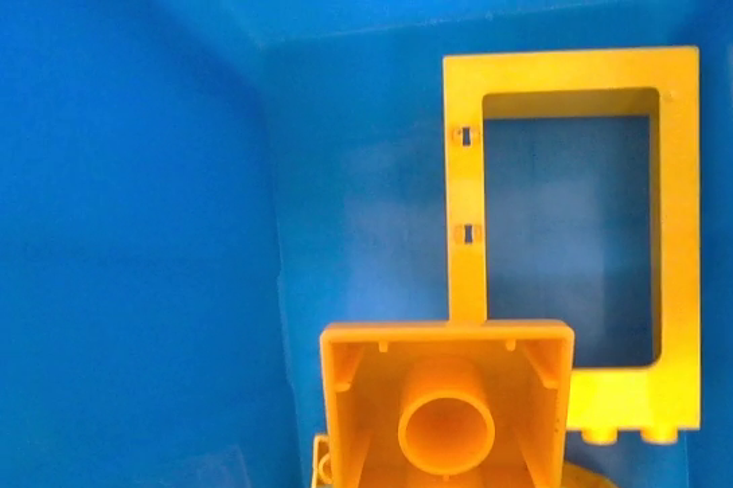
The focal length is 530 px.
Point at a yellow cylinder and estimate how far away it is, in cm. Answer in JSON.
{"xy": [447, 430], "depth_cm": 7.2}
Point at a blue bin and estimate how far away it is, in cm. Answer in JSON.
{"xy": [222, 187], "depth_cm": 14.1}
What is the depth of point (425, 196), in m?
0.166
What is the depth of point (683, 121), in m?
0.129
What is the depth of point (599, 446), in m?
0.165
